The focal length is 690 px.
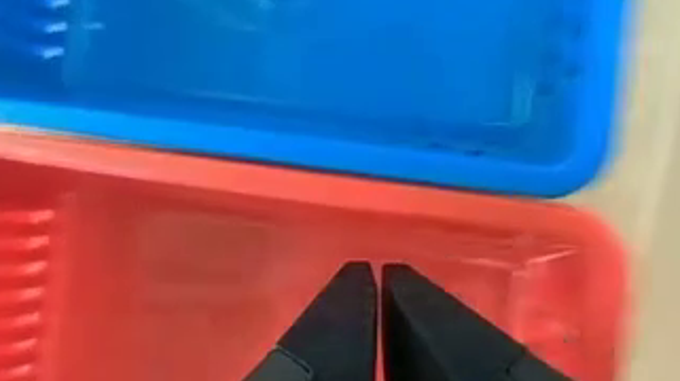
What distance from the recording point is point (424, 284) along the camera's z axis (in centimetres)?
9.7

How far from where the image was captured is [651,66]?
0.982 ft

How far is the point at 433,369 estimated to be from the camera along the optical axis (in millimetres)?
75

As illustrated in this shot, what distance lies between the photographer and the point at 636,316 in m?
0.30

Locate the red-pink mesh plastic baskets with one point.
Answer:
[56,293]
